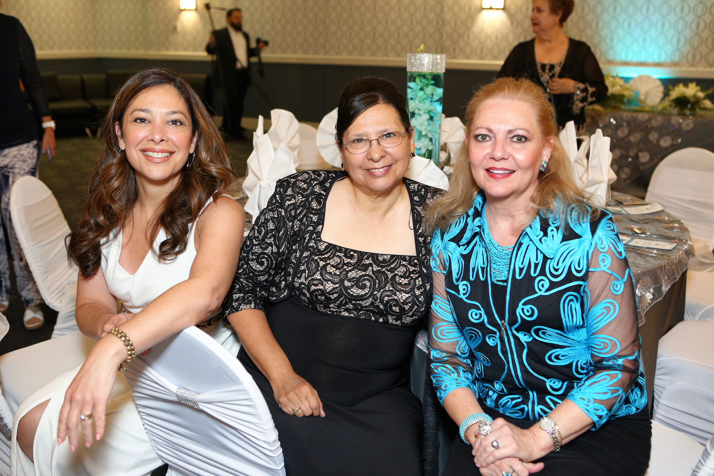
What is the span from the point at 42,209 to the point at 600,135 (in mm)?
2557

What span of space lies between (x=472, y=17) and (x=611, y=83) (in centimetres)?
303

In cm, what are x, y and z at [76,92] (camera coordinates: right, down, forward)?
(-494, -256, 939)

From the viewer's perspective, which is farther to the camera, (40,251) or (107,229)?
(40,251)

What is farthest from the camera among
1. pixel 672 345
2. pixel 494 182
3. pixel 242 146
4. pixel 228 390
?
pixel 242 146

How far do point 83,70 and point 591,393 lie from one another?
34.7ft

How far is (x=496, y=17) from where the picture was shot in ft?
24.9

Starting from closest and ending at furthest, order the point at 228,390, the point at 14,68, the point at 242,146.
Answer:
1. the point at 228,390
2. the point at 14,68
3. the point at 242,146

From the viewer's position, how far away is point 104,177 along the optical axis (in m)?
1.75

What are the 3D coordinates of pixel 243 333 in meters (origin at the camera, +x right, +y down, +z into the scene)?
(-0.36, 0.30, 1.69)

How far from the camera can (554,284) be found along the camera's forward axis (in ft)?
4.48

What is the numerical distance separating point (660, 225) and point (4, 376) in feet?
8.56

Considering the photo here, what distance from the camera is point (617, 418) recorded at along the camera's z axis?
1442mm

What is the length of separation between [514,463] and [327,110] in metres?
7.85

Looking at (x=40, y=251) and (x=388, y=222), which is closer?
(x=388, y=222)

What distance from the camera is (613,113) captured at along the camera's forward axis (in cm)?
514

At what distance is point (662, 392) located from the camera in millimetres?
1932

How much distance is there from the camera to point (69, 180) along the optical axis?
692cm

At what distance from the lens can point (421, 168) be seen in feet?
7.50

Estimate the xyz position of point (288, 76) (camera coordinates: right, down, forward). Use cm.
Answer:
(-113, -267, 880)

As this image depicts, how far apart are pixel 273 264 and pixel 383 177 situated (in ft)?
1.50

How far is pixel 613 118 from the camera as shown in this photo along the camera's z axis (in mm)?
5152
